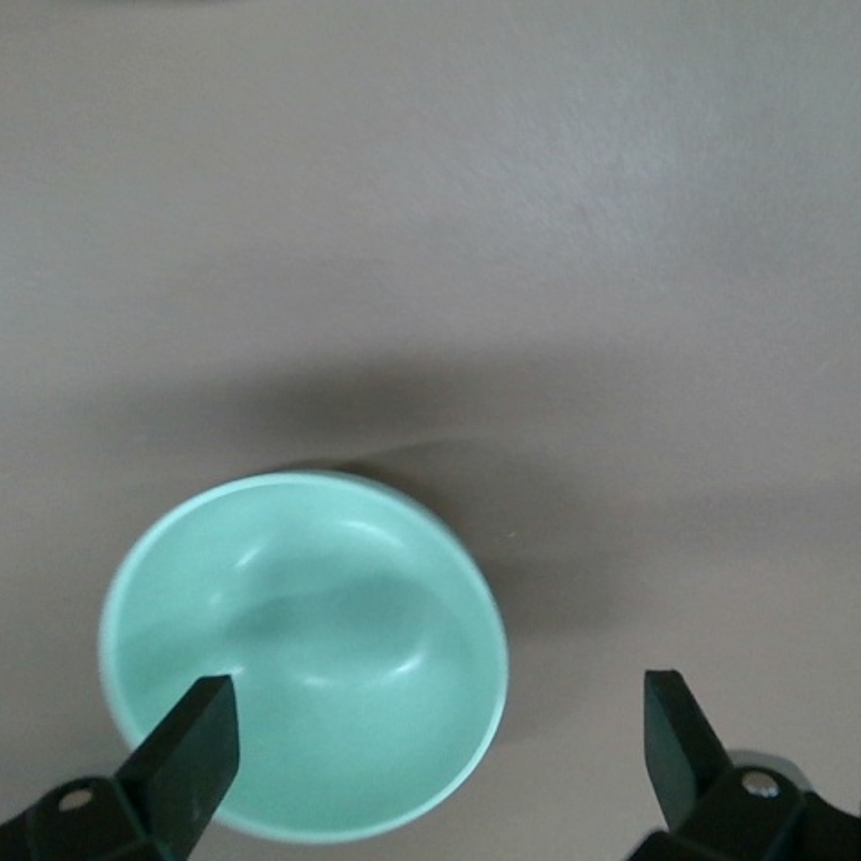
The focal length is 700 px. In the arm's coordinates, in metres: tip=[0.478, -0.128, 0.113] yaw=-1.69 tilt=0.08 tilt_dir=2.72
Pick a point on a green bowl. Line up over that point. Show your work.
Green bowl: pixel (313, 655)
Where the gripper would land: (458, 568)
Error right in the picture ≈ -0.060 m
Error up in the picture ≈ -0.048 m
Picture right, in the arm's axes = (cos(yaw), sin(yaw)) = (cos(-1.69), sin(-1.69)) = (-0.119, -0.993)
Picture up, in the arm's axes = (-sin(yaw), cos(yaw)) = (0.993, -0.119)
Move = error right · picture right + error up · picture up = -0.060 · (-0.119, -0.993) + (-0.048) · (0.993, -0.119) = (-0.041, 0.065) m
New position = tip + move = (0.478, -0.128) + (-0.041, 0.065) = (0.437, -0.063) m
Length of the move = √((-0.041)² + 0.065²) = 0.077 m
Lined up before moving (within 0.02 m)? 0.077 ≥ 0.02, so no
